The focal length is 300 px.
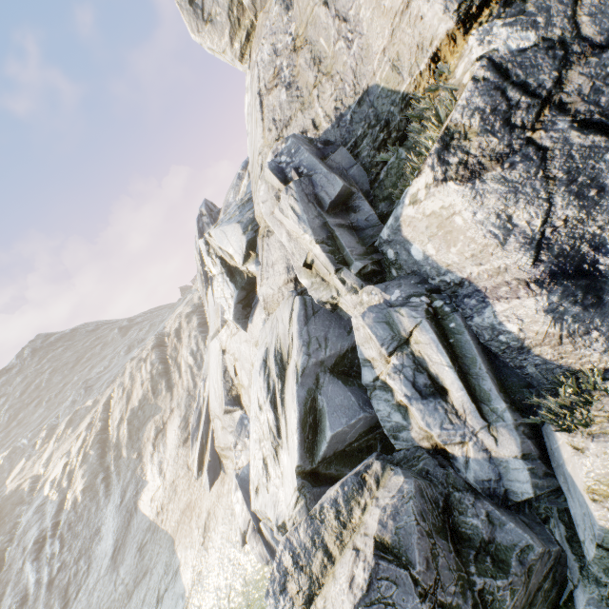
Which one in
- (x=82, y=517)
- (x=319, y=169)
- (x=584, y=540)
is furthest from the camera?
(x=82, y=517)

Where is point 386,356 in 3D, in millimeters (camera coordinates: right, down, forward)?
(1403, 884, 5191)

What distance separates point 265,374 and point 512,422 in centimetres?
608

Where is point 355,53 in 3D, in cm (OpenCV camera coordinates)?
(110, -543, 660)

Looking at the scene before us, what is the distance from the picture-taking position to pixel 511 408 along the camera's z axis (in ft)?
13.5

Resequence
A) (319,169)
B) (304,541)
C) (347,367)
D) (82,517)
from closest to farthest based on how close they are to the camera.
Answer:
1. (304,541)
2. (319,169)
3. (347,367)
4. (82,517)

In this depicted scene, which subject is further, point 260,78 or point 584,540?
point 260,78

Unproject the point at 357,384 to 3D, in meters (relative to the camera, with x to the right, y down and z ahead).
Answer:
(1.12, 1.71, 6.47)

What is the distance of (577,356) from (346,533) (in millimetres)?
3964

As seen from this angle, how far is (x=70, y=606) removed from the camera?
19.0 meters

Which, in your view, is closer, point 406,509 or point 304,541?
point 406,509

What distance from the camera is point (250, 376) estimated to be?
12.7m

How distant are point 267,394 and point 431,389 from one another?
4597 millimetres

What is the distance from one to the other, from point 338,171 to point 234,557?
44.9 feet

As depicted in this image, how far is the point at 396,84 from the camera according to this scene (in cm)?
579

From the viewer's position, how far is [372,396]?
588cm

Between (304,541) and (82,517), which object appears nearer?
(304,541)

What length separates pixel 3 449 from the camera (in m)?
55.2

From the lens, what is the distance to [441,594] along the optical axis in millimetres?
3189

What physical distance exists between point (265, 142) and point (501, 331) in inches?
361

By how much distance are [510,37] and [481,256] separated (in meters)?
2.96

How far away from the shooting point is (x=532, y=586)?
354 centimetres

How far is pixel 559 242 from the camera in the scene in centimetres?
373
